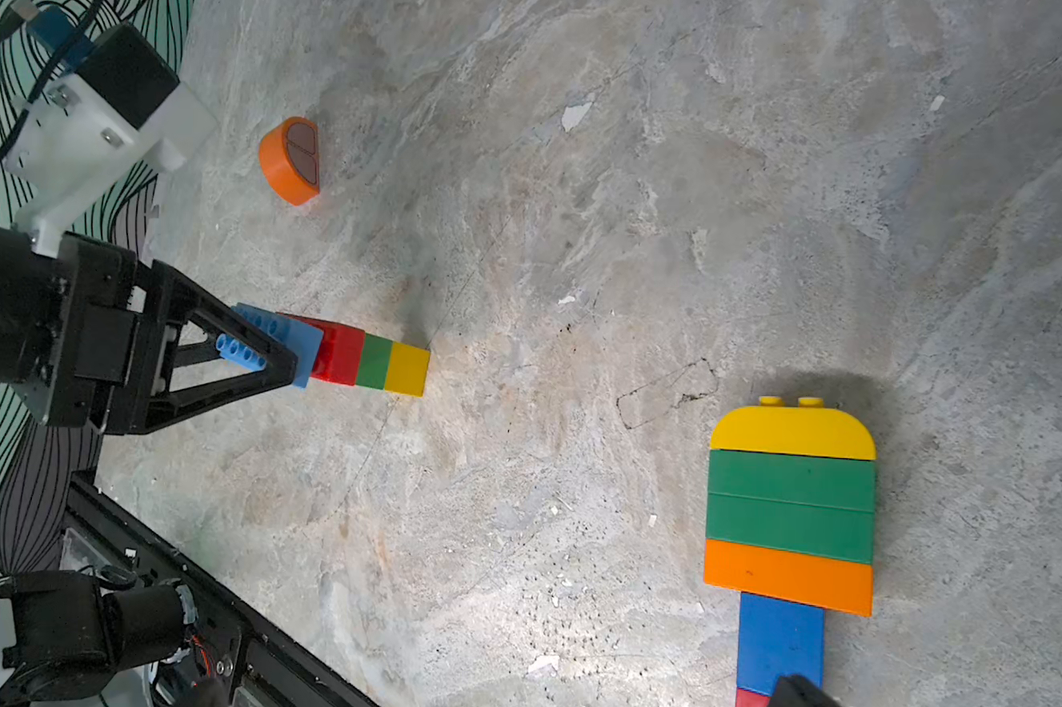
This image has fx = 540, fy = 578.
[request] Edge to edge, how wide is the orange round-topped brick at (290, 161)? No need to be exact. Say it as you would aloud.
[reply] Five centimetres.
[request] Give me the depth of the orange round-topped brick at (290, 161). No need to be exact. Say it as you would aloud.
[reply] Forty-six centimetres.
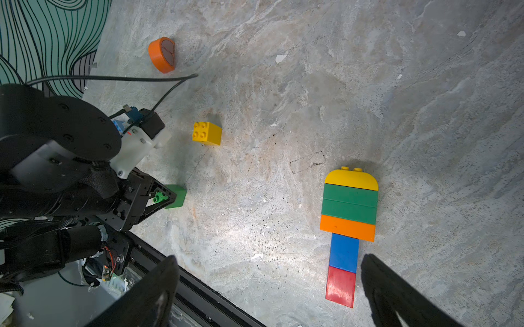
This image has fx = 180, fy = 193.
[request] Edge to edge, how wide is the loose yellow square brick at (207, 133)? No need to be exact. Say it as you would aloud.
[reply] Five centimetres.
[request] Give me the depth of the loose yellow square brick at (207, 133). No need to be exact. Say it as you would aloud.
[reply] Thirty-two centimetres.
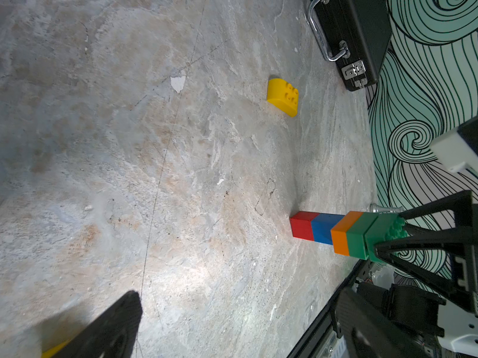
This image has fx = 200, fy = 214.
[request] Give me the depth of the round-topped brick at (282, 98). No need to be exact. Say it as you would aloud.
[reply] Thirty centimetres.
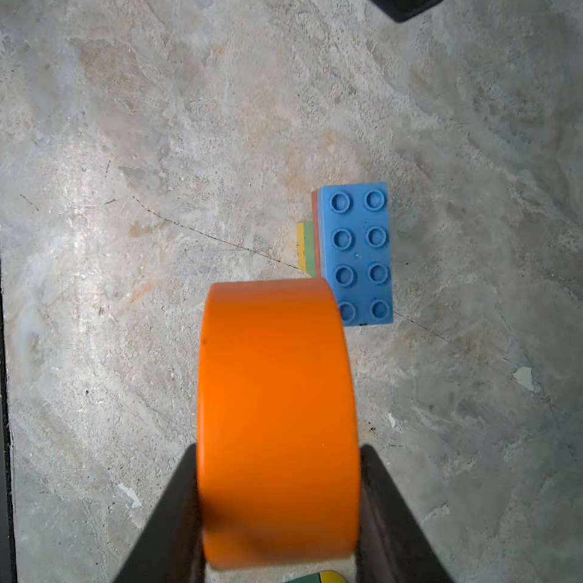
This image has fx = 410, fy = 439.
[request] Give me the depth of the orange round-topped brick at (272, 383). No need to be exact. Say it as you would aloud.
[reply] Eight centimetres.
